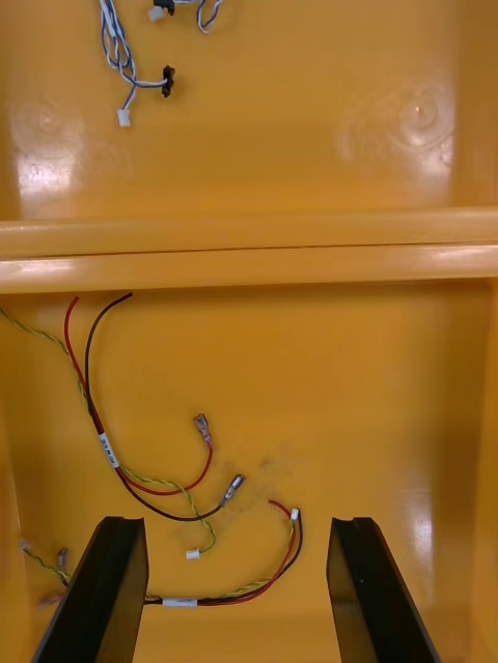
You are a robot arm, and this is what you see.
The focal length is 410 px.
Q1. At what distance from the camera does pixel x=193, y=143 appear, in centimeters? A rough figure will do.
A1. 23

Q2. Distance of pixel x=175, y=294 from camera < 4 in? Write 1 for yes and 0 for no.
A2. 0

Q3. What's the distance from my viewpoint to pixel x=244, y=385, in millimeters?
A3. 248

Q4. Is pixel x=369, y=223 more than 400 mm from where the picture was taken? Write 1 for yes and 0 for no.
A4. 0

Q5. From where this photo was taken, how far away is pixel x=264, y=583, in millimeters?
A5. 270

